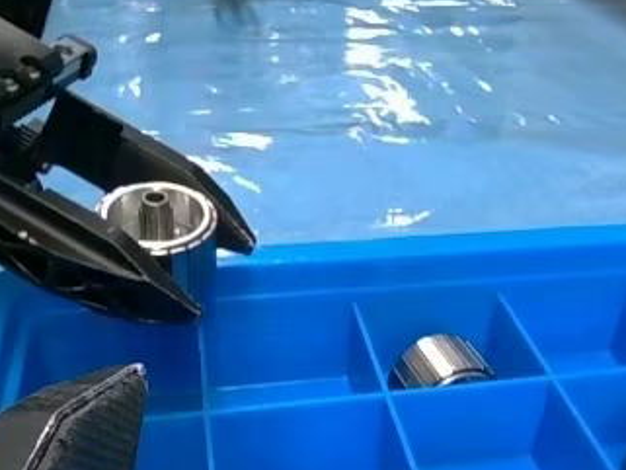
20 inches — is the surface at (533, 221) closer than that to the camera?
yes
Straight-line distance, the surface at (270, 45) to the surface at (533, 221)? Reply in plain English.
The distance is about 13.5 inches.
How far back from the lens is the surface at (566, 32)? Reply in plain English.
Roughly 29.6 inches.
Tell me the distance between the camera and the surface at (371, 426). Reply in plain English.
About 9.3 inches.
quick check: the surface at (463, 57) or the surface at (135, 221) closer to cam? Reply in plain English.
The surface at (135, 221), it seems.
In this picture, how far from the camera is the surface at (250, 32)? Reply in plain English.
Around 28.4 inches.
